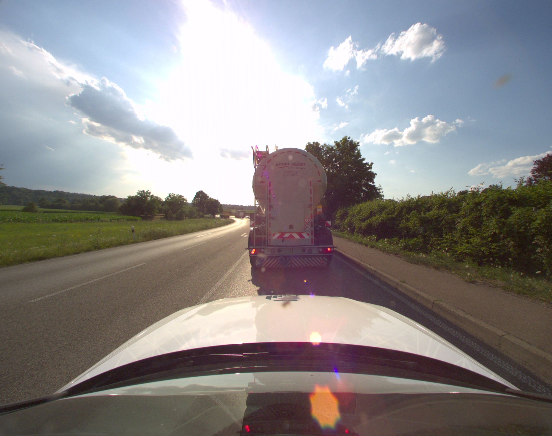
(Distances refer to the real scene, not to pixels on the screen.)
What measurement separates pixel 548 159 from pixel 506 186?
64.6 feet

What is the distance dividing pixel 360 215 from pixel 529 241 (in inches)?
369

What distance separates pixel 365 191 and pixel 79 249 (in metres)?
25.4

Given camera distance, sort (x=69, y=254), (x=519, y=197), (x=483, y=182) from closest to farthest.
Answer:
1. (x=519, y=197)
2. (x=483, y=182)
3. (x=69, y=254)

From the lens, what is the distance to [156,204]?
74110mm

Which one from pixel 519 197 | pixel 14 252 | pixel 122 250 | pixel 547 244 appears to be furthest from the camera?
pixel 122 250

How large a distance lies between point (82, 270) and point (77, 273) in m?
0.48

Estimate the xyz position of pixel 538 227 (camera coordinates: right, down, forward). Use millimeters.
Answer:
(5362, 219, 4279)

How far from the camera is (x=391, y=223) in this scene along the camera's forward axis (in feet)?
31.7

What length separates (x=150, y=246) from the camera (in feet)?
36.2

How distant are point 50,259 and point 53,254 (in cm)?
83

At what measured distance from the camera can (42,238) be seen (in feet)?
41.3

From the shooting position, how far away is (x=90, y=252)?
9202 millimetres

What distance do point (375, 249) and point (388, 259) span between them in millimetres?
2211

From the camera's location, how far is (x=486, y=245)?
16.9 ft

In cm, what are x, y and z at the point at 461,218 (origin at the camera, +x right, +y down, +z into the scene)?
(563, 5, 641)

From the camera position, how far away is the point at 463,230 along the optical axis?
6.06 meters

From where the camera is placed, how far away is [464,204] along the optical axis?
6.98 metres

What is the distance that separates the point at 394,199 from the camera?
12037mm

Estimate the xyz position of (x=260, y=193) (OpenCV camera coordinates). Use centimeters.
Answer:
(-64, -77, 678)

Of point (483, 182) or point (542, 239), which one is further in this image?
point (483, 182)

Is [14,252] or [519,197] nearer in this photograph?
[519,197]

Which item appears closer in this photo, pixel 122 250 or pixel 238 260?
pixel 238 260
